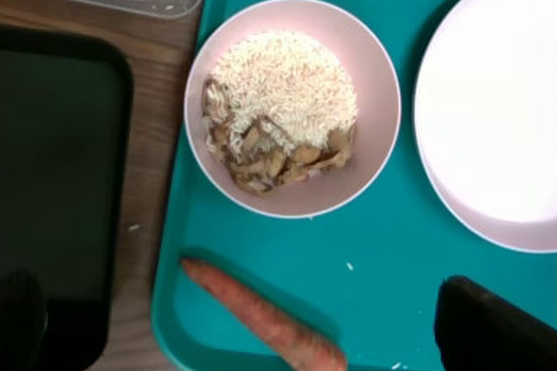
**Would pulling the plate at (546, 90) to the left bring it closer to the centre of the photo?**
yes

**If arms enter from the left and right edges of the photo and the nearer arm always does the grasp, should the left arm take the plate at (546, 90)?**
no

